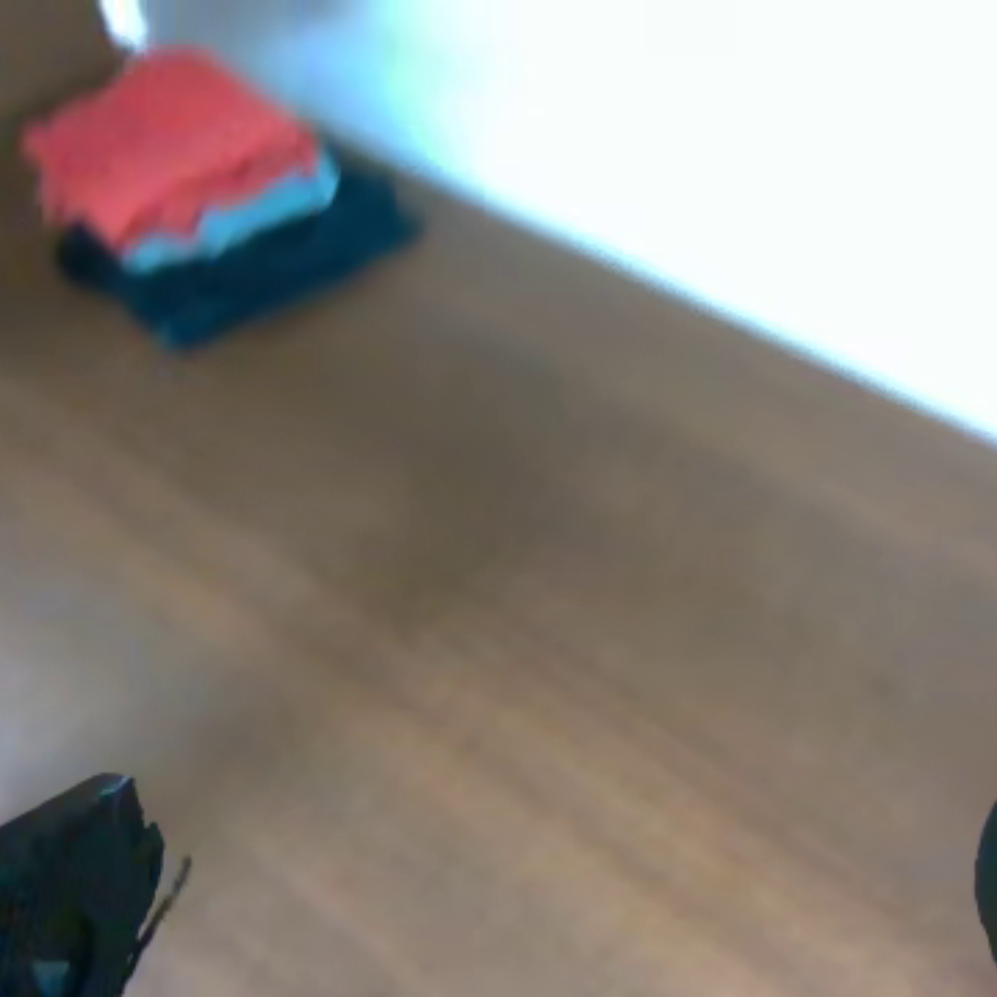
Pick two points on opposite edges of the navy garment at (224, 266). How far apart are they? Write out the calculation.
Actual size ~ 28.7 cm
Endpoints: (104, 293), (415, 224)
Apparent size = sqrt((415 - 104)**2 + (293 - 224)**2) = 319 px
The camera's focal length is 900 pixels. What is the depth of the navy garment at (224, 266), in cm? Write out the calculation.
Distance = focal length * actual size / apparent size = 900 * 28.7 / 319 = 81.0 cm
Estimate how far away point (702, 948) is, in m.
0.515
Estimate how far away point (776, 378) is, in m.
0.787
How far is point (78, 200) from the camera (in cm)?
76.7
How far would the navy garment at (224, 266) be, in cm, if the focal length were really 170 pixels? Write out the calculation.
Distance = focal length * actual size / apparent size = 170 * 28.7 / 319 = 15.3 cm
